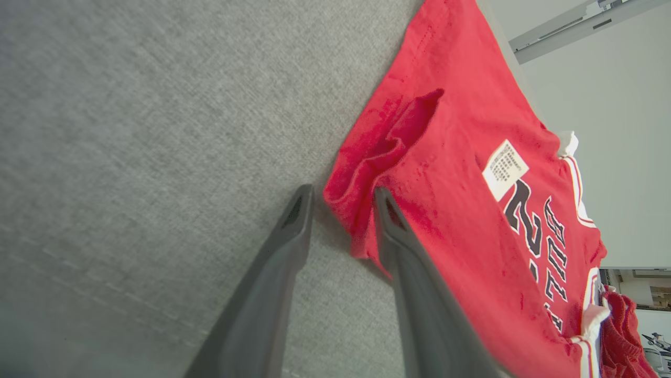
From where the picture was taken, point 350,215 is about 112 mm away.
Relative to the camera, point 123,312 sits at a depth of 76 mm.
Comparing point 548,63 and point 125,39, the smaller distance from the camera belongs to point 125,39.
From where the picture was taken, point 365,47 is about 131 mm away.
